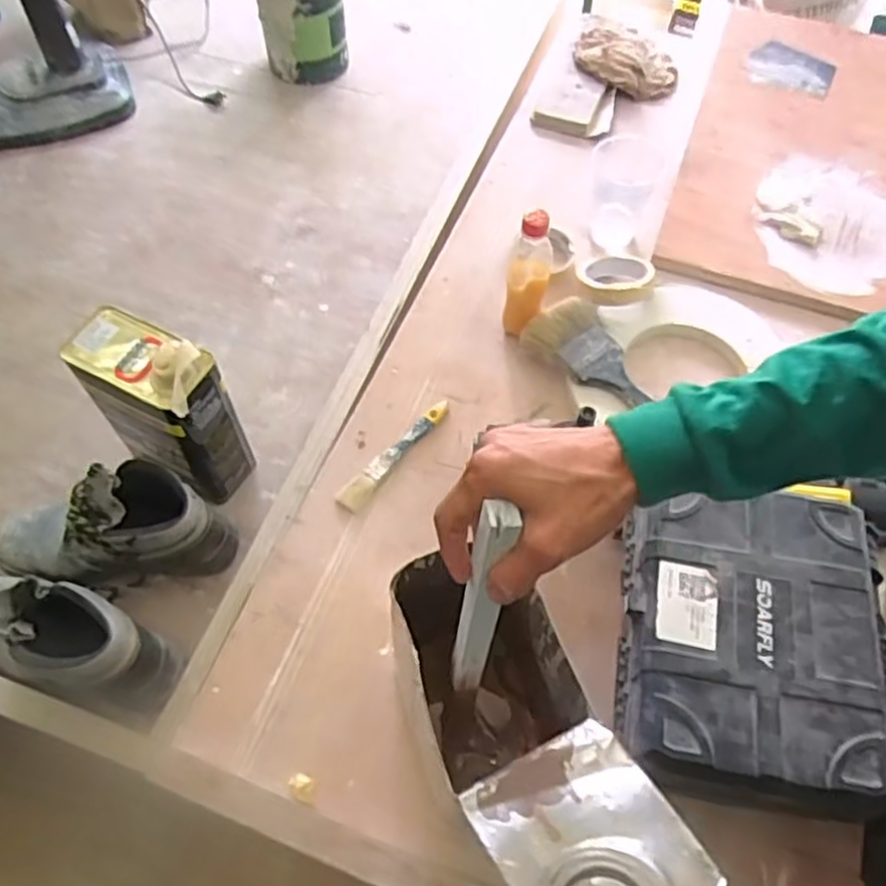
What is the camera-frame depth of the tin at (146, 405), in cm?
93.2
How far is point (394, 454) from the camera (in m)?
0.83
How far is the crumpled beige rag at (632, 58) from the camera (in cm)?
121.1
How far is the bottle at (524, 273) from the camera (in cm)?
85.4
